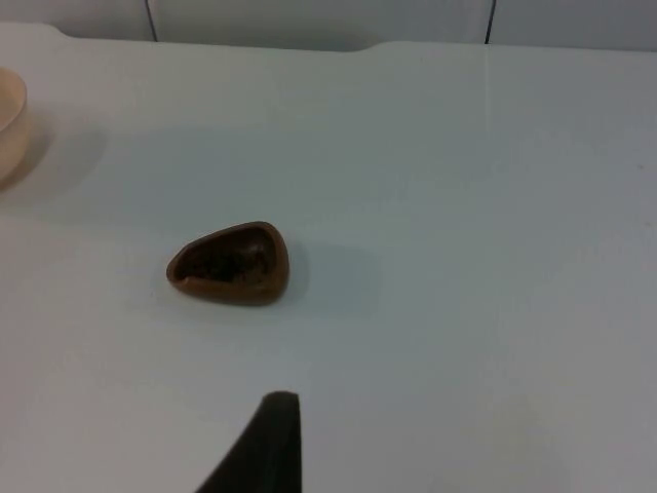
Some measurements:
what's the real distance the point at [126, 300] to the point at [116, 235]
7.4 cm
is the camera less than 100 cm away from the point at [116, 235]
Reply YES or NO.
YES
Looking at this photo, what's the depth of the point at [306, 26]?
74.7 cm
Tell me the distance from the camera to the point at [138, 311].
48.5 cm
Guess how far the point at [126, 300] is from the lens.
49.3 cm
